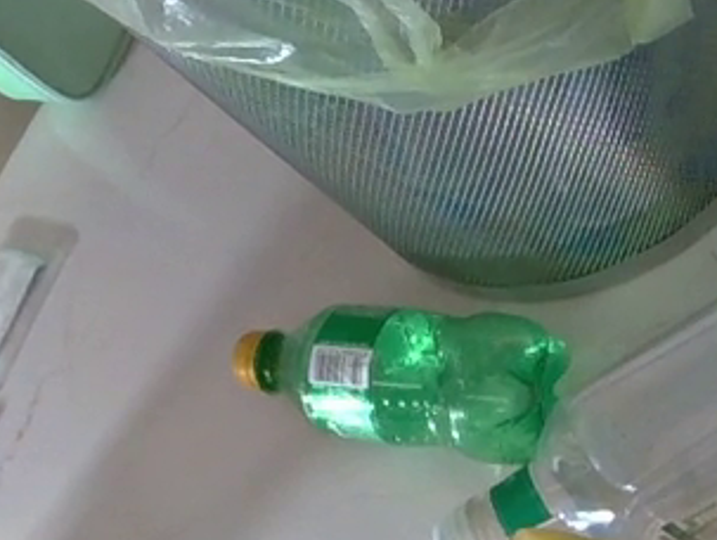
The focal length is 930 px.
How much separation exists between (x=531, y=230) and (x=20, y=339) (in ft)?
1.298

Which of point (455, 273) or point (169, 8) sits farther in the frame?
point (455, 273)

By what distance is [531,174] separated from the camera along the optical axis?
35.7cm

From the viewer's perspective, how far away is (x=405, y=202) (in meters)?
0.379

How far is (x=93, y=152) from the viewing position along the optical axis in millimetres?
697

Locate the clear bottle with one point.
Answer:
(696, 429)

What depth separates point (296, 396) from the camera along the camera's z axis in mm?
434

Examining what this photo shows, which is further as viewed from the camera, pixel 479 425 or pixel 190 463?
pixel 190 463

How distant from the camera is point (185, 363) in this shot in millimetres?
542

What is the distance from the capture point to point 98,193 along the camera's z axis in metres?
0.667

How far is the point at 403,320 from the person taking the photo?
414 mm

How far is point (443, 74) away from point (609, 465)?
156 mm

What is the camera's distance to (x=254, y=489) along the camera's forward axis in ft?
1.567

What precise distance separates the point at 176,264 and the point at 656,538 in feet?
1.121

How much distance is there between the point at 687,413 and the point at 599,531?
52mm

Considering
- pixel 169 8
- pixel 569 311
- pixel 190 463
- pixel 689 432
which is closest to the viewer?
pixel 169 8

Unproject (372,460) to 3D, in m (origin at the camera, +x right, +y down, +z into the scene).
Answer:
(0.005, 0.090, 0.452)

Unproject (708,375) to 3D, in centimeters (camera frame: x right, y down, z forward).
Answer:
(11.8, 3.6, 33.9)
